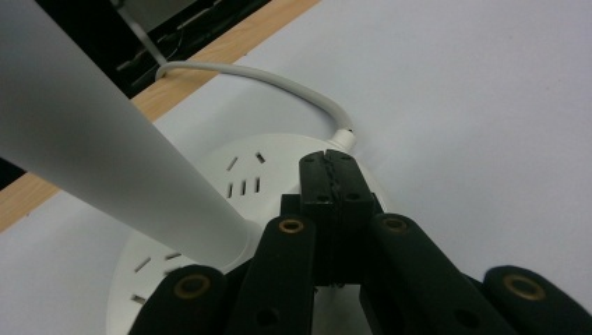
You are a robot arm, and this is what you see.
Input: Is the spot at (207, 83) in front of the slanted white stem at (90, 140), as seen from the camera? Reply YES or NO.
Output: NO.
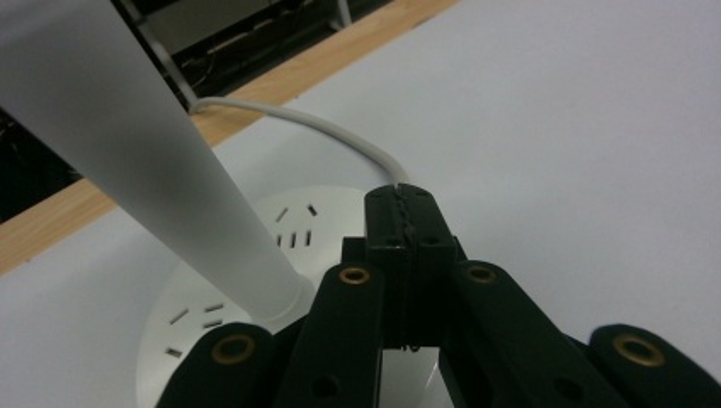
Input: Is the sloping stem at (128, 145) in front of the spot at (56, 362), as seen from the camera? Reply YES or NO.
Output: YES.
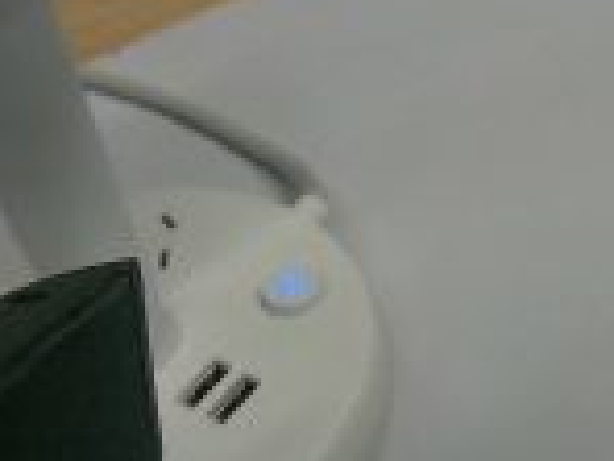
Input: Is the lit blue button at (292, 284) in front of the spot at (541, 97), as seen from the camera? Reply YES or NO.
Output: YES.
